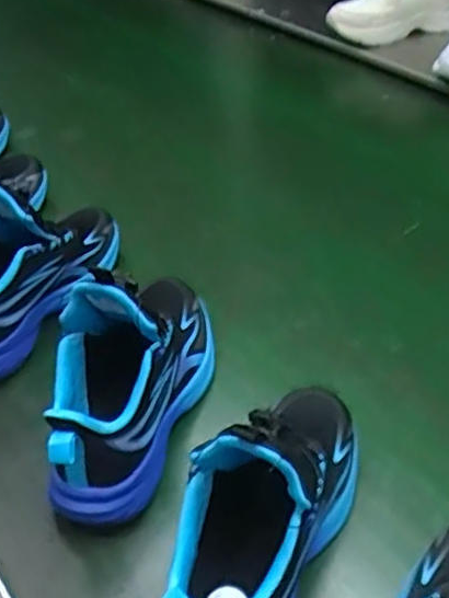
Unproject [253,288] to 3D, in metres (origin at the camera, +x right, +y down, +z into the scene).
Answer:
(0.029, -0.011, 0.721)

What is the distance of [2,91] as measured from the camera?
130.6 cm

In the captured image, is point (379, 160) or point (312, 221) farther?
point (379, 160)

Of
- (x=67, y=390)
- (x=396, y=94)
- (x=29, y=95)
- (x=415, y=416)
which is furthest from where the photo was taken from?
(x=29, y=95)

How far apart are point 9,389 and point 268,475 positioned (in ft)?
0.911

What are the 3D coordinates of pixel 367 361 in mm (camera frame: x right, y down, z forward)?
(125, 54, 637)

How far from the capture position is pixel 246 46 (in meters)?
1.259

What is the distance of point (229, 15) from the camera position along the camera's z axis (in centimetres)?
130.0

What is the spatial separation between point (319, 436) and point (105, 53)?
3.107 feet

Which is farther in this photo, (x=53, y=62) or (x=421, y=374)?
(x=53, y=62)

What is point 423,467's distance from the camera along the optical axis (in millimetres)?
566

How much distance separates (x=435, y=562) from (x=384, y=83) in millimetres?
820

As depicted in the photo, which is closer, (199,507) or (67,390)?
(199,507)

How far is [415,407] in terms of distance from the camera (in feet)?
1.975

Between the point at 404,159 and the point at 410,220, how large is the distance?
0.566ft

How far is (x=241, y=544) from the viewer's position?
46.9 centimetres

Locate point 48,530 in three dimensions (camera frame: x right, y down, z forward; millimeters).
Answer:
(-131, 171, 543)

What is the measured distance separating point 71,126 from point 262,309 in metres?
0.458

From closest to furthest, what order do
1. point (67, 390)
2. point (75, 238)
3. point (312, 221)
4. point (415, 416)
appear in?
1. point (67, 390)
2. point (415, 416)
3. point (75, 238)
4. point (312, 221)

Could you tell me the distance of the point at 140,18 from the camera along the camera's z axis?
1.316 meters

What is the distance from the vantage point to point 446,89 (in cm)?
104.8

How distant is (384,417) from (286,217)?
288 mm

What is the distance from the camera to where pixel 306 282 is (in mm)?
717
